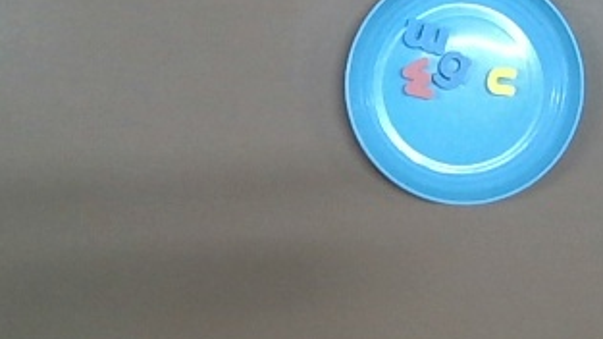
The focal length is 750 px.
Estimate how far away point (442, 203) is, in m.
0.62
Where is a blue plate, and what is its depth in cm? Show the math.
Position in the image: (476, 162)
Edge pixels: (343, 85), (584, 85)
Size in the image = 584 - 343 = 241 px
Real size ≈ 19.9 cm
Depth = focal length × real size / size in the image = 750 × 19.9 / 241 = 61.9 cm
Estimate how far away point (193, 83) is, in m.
0.64
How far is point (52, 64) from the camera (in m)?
0.63
